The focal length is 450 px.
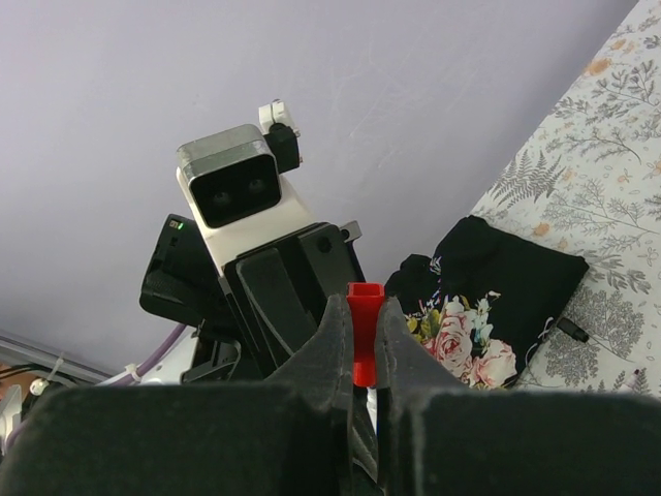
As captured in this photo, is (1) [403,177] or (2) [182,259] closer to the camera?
(2) [182,259]

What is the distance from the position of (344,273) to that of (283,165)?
64 mm

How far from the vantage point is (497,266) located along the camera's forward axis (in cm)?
53.6

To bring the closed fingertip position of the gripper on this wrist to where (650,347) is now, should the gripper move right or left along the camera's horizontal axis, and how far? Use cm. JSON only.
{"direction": "right", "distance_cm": 26.9}

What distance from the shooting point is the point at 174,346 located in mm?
407

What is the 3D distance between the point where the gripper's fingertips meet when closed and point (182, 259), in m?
0.18

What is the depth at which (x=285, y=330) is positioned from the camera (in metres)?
0.21

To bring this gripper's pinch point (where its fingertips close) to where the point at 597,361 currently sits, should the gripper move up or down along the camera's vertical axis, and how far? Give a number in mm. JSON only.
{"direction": "down", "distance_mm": 88}

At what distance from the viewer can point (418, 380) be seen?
79 millimetres

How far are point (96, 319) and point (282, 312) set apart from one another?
1.918 ft

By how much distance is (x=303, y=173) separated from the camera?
673mm

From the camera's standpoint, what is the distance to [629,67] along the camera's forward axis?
0.56 m

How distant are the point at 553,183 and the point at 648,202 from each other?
0.461ft

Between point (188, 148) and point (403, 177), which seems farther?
point (403, 177)

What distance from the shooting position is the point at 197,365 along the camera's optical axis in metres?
0.36

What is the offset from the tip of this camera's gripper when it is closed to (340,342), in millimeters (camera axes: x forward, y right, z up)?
(-48, -10, -2)

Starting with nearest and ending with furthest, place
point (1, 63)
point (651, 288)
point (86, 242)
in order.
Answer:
1. point (651, 288)
2. point (1, 63)
3. point (86, 242)

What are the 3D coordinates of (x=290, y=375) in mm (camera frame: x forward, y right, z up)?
(83, -7, -24)

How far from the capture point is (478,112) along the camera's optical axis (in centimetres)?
68.7

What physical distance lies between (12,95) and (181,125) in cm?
18.6

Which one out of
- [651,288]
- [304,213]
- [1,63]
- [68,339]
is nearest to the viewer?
[304,213]

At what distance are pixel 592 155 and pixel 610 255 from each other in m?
0.16

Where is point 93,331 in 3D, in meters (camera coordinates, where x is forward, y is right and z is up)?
(0.702, -0.354, -0.125)

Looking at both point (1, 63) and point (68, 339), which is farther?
point (68, 339)

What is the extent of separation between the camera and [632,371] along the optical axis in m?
0.37

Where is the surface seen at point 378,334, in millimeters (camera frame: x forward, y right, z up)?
(106, 12, -21)

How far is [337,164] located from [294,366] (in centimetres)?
60.7
